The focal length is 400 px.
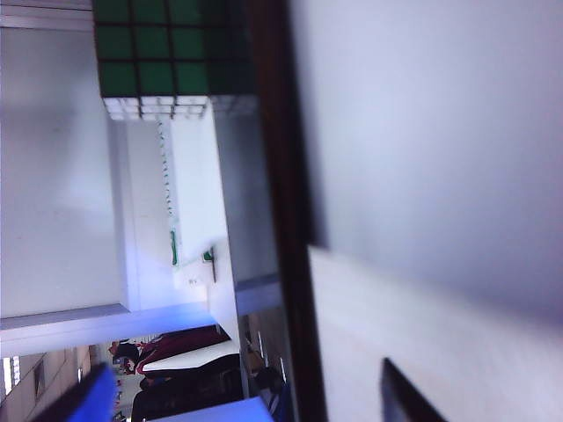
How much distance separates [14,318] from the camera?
0.706 meters

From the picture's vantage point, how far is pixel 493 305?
0.123 meters

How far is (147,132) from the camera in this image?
2.547ft

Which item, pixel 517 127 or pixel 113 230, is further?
pixel 113 230

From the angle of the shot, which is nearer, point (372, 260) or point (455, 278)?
point (455, 278)

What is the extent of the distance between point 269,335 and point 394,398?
53 millimetres

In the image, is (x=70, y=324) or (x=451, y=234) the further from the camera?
(x=70, y=324)

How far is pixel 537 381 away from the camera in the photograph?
0.364 feet

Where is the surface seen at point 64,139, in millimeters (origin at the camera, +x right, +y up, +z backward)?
(-414, 131, -750)

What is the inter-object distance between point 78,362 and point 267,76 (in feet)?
12.175

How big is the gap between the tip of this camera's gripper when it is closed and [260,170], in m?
0.052

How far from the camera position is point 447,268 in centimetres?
14.1

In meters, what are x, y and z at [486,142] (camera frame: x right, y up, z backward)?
(0.059, 0.020, -0.118)

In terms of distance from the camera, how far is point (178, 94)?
0.725 ft

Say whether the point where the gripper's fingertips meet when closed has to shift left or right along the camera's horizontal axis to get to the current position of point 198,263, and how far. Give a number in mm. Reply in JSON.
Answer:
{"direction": "left", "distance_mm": 137}

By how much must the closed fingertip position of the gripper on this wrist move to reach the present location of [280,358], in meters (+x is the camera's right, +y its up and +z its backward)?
(0.007, -0.007, -0.022)

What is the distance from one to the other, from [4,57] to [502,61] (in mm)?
870

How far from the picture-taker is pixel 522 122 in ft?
0.348

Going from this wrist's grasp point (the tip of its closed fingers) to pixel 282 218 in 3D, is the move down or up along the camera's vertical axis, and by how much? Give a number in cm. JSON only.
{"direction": "up", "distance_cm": 3.5}

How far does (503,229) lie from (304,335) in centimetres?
6.5

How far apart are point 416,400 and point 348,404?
0.172 m

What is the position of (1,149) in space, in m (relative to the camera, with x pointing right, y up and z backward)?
(-0.510, 0.107, -0.717)

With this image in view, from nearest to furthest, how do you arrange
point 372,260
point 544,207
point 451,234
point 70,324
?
point 544,207, point 451,234, point 372,260, point 70,324

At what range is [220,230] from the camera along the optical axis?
35.3cm

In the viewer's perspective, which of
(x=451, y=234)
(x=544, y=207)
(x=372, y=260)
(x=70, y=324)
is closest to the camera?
(x=544, y=207)

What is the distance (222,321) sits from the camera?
66.2 centimetres

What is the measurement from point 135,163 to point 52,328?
32.7 centimetres
